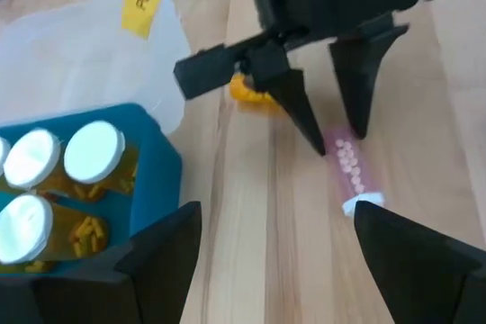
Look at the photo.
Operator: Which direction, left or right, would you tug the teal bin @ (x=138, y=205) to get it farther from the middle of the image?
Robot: left
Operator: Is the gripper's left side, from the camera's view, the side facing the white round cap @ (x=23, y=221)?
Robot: yes
